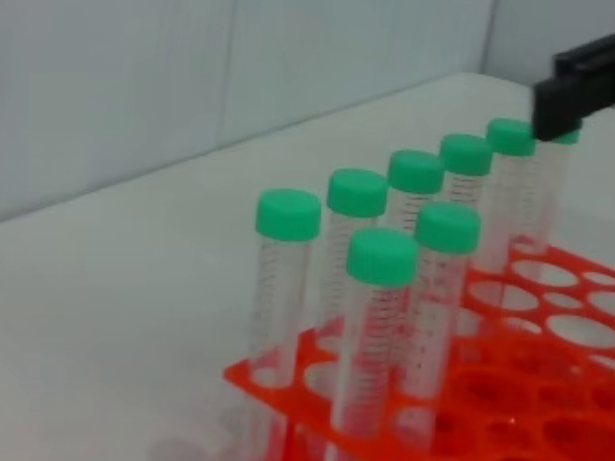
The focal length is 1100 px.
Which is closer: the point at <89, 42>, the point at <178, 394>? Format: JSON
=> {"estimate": "point at <178, 394>"}
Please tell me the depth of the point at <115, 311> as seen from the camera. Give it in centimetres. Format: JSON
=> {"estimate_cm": 50.9}
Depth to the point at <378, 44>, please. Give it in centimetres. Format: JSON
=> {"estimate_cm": 85.4}
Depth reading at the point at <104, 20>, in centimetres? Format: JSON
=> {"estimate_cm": 60.0}
